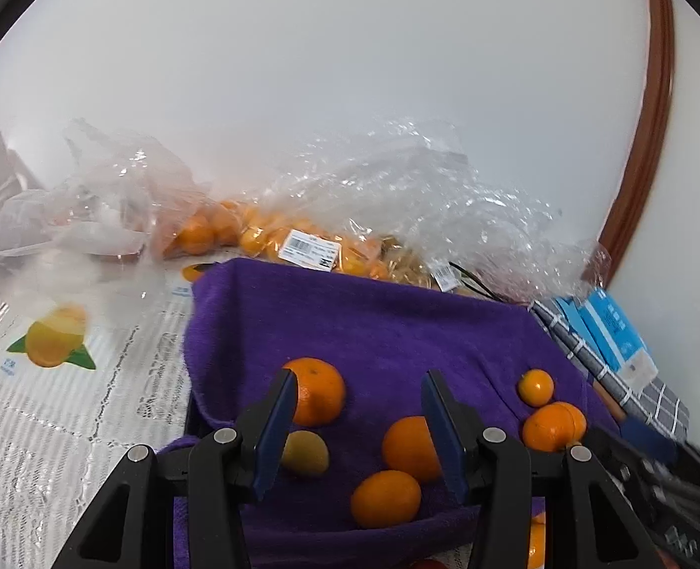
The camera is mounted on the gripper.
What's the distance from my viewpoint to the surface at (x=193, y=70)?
about 0.274 m
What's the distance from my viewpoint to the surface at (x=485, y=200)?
about 0.404 m
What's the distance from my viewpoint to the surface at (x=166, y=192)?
about 0.214 m
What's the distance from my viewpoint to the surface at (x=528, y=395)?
about 0.220 m
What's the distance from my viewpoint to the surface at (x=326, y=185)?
about 0.361 m
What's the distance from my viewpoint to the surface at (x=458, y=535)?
about 0.101 m
